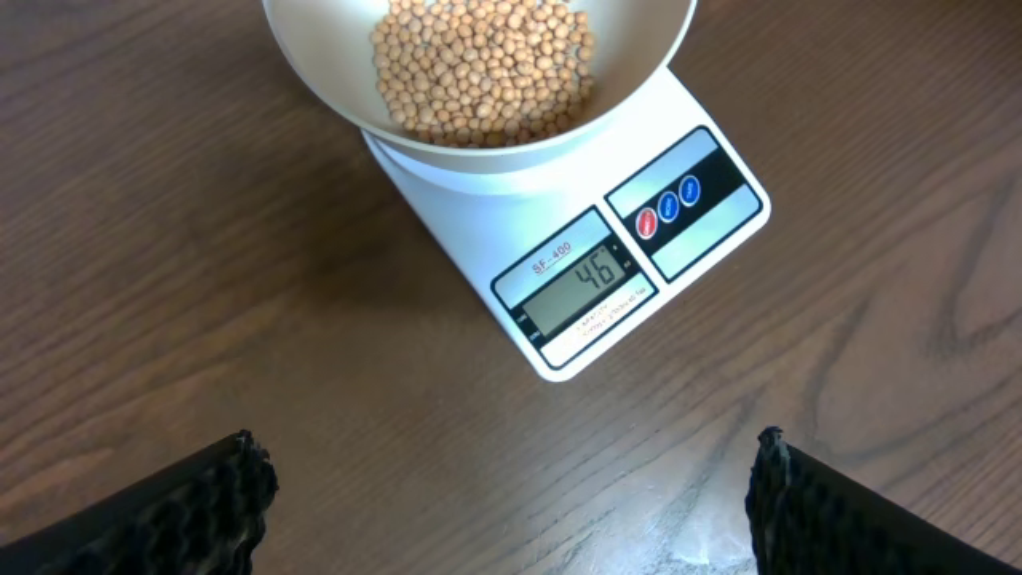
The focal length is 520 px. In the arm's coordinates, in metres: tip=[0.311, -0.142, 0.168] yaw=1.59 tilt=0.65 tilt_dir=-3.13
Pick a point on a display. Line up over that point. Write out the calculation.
Display: pixel (594, 273)
Spot straight below the gripper: (510, 419)
Gap right in the picture: about 0.041 m
Gap up in the picture: about 0.071 m
Picture right, in the arm's axes = (cos(yaw), sin(yaw)) = (cos(1.59), sin(1.59)) = (-0.019, 1.000)
Picture up, in the arm's axes = (-sin(yaw), cos(yaw)) = (-1.000, -0.019)
Move = gap right * picture right + gap up * picture up = 0.041 * (-0.019, 1.000) + 0.071 * (-1.000, -0.019) = (-0.072, 0.040) m
Goal = tip + move = (0.311, -0.142) + (-0.072, 0.040) = (0.239, -0.102) m
Length of the move = sqrt((-0.072)^2 + 0.040^2) = 0.082 m
Lined up to begin with (within 0.02 m)? 0.082 >= 0.02, so no
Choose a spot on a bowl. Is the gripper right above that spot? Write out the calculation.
Bowl: pixel (321, 29)
Spot straight below the gripper: (510, 419)
Gap right in the picture: about -0.084 m
Gap up in the picture: about 0.168 m
Picture right, in the arm's axes = (cos(yaw), sin(yaw)) = (cos(1.59), sin(1.59)) = (-0.019, 1.000)
Picture up, in the arm's axes = (-sin(yaw), cos(yaw)) = (-1.000, -0.019)
Move = gap right * picture right + gap up * picture up = -0.084 * (-0.019, 1.000) + 0.168 * (-1.000, -0.019) = (-0.166, -0.087) m
Goal = tip + move = (0.311, -0.142) + (-0.166, -0.087) = (0.145, -0.229) m
Length of the move = sqrt((-0.166)^2 + (-0.087)^2) = 0.187 m
Lined up (within 0.02 m)? 0.187 >= 0.02, so no
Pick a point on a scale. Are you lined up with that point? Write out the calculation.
Scale: pixel (580, 237)
Spot straight below the gripper: (510, 419)
Gap right in the picture: about 0.034 m
Gap up in the picture: about 0.089 m
Picture right, in the arm's axes = (cos(yaw), sin(yaw)) = (cos(1.59), sin(1.59)) = (-0.019, 1.000)
Picture up, in the arm's axes = (-sin(yaw), cos(yaw)) = (-1.000, -0.019)
Move = gap right * picture right + gap up * picture up = 0.034 * (-0.019, 1.000) + 0.089 * (-1.000, -0.019) = (-0.090, 0.032) m
Goal = tip + move = (0.311, -0.142) + (-0.090, 0.032) = (0.221, -0.110) m
Length of the move = sqrt((-0.090)^2 + 0.032^2) = 0.096 m
Lined up (within 0.02 m)? 0.096 >= 0.02, so no
